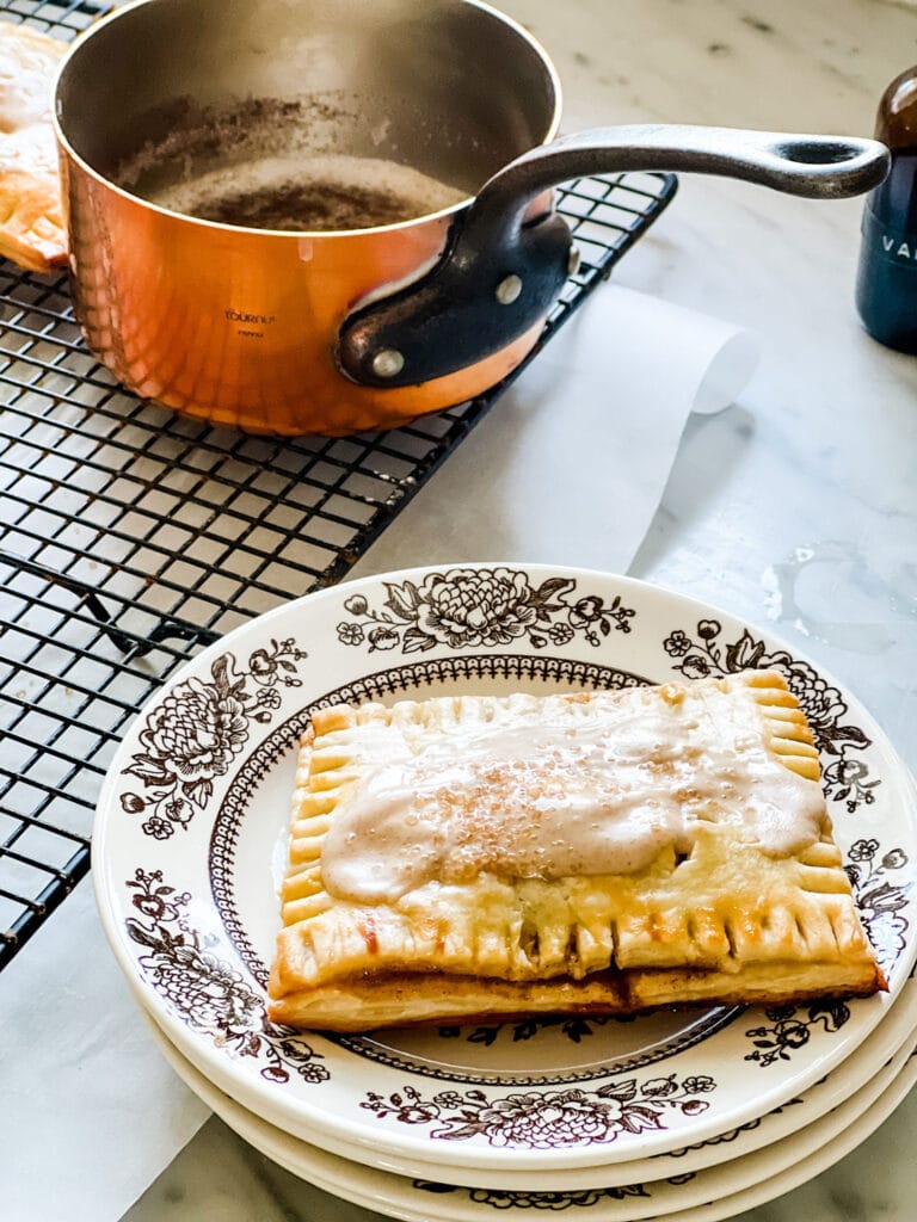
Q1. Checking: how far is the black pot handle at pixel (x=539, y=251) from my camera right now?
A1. ~659mm

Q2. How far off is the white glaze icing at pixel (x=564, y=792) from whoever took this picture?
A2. ~539mm

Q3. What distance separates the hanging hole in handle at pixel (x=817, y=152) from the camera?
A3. ~585mm

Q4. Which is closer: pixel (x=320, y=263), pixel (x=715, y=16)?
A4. pixel (x=320, y=263)

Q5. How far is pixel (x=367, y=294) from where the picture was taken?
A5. ~636mm

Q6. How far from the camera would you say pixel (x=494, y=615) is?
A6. ~619mm

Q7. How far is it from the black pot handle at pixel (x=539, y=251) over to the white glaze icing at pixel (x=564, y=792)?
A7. ~188mm

